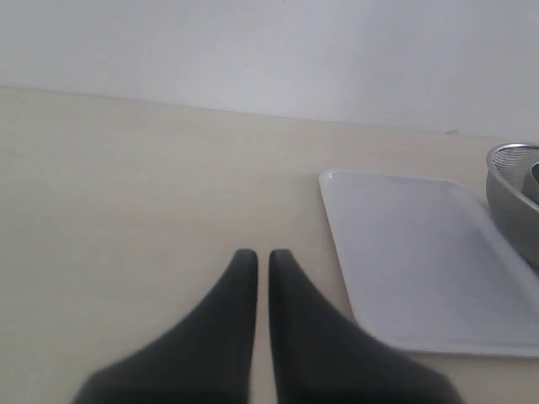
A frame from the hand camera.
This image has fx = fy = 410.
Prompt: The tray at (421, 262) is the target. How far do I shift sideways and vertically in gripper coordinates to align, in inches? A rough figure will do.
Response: Move 6 in right and 6 in down.

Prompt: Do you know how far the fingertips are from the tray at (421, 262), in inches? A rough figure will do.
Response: 13 in in a straight line.

